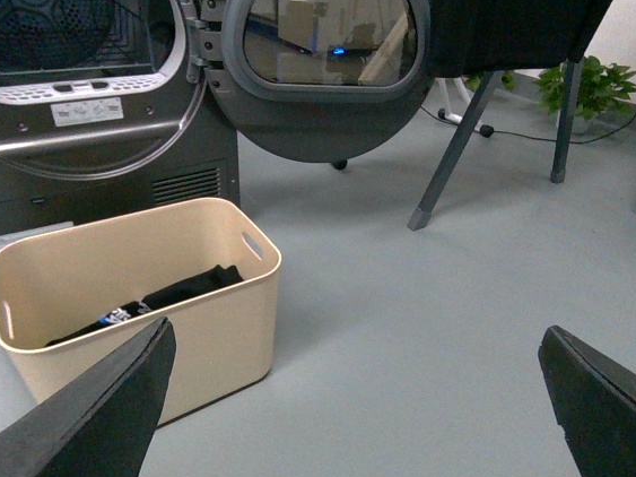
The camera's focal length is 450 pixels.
Input: Which object, the beige hamper at pixel (195, 313) or pixel (141, 178), has more distance to the camera?
Output: Pixel (141, 178)
Input: What is the distance between the camera and pixel (137, 370)?
Output: 3.2 inches
Input: How far back from the lens is pixel (167, 335)?
Output: 3.8 inches
Input: Range to pixel (269, 379)?
Output: 30.3 inches
Input: If you stretched a string from the beige hamper at pixel (195, 313) straight to pixel (167, 335), how long would it be?
Output: 20.0 inches
Input: Depth ordering question: pixel (256, 243) in front of pixel (420, 223) relative to the camera?
Output: Yes
Input: Work out how far pixel (89, 465) is from the camera's viewpoint.
Output: 2.7 inches
